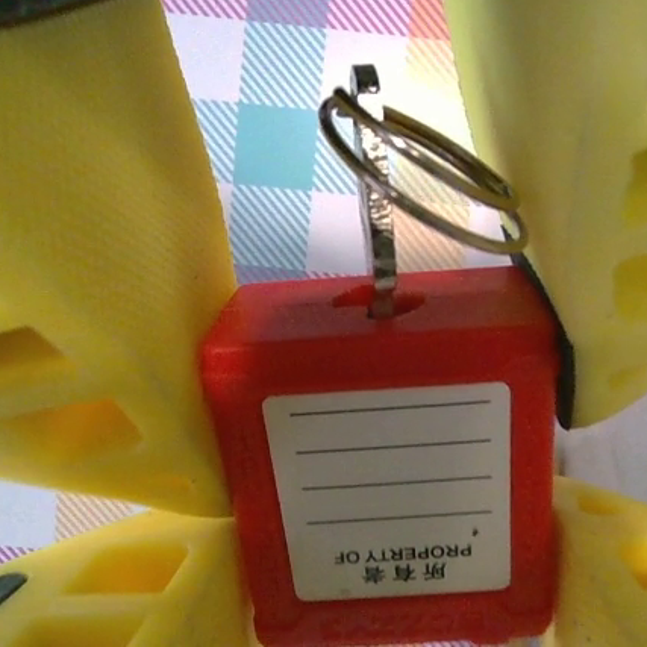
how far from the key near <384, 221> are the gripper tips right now Close to 0.048 metres.
